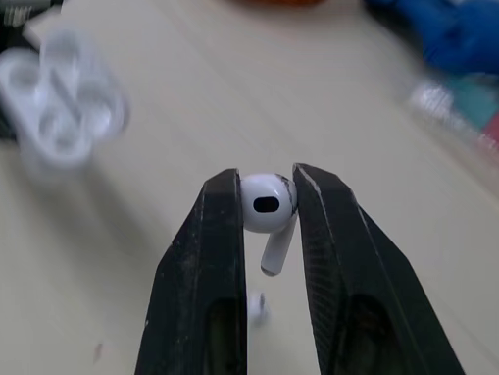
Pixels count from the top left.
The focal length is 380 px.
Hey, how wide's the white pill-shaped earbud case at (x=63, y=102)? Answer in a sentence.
Edge to edge, the white pill-shaped earbud case at (x=63, y=102) spans 4.6 centimeters.
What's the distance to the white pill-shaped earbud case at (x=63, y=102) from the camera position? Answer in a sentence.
The range from the camera to the white pill-shaped earbud case at (x=63, y=102) is 16.5 centimeters.
